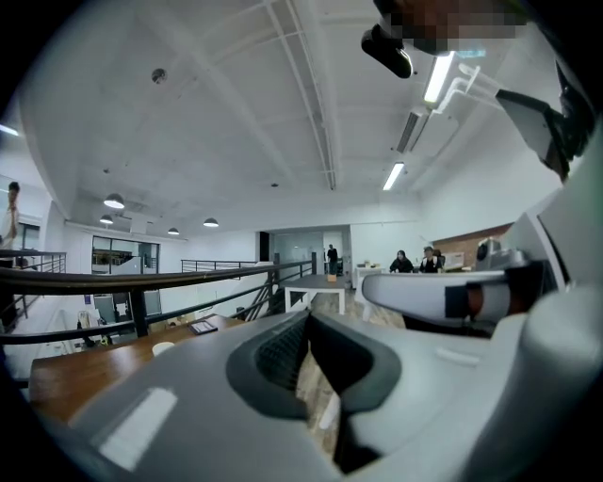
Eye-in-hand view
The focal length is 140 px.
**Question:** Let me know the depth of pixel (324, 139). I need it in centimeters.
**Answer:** Looks like 262.8 cm.

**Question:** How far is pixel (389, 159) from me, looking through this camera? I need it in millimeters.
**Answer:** Maybe 3136 mm.

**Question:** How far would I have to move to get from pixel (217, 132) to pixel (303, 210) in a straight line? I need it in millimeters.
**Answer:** Around 3442 mm, point to point.

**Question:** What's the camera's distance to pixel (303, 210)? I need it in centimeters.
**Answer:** It's roughly 493.3 cm from the lens.

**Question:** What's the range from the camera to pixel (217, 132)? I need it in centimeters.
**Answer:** It's about 217.4 cm away.

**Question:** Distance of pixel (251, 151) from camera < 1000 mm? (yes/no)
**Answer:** No

